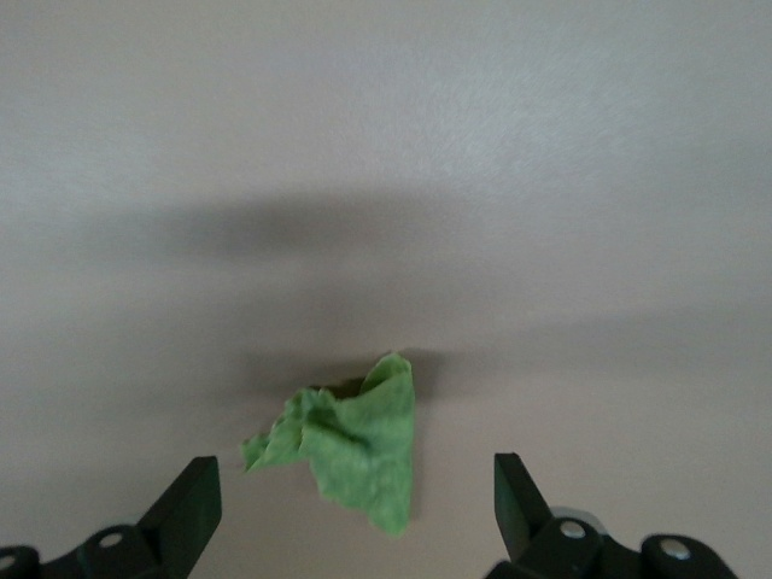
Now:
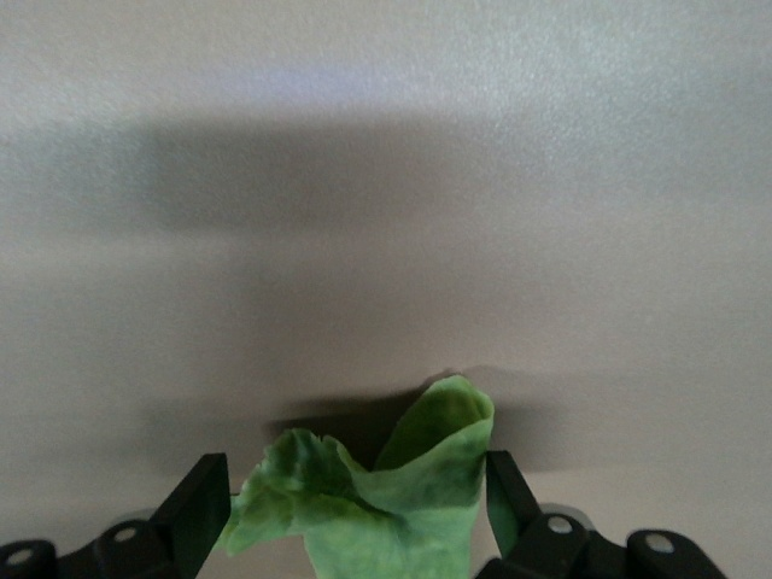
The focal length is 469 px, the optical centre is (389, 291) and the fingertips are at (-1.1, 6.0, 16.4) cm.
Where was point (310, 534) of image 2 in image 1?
[312, 453]
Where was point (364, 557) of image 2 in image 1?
[344, 464]
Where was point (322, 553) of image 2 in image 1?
[320, 464]
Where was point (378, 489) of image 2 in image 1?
[351, 419]
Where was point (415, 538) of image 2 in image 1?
[375, 452]
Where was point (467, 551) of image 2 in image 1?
[409, 464]
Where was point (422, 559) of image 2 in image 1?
[380, 466]
